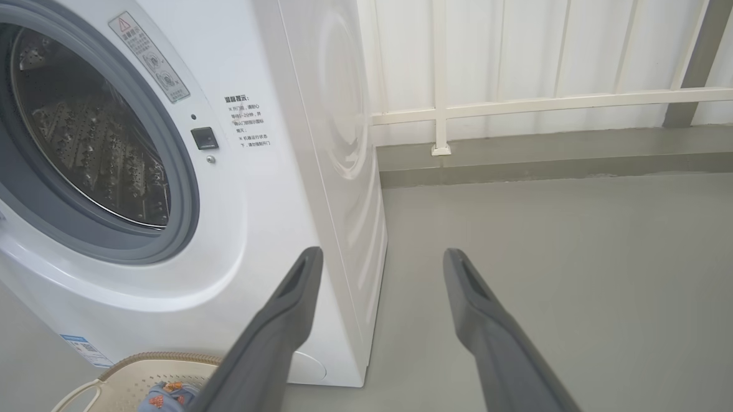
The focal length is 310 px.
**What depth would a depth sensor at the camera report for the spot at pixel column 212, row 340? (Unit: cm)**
approx. 49.0 cm

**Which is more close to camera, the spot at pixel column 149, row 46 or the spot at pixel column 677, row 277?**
the spot at pixel column 149, row 46

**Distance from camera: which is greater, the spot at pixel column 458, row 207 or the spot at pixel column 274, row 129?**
the spot at pixel column 458, row 207

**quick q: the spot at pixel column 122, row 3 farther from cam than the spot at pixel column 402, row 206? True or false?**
false

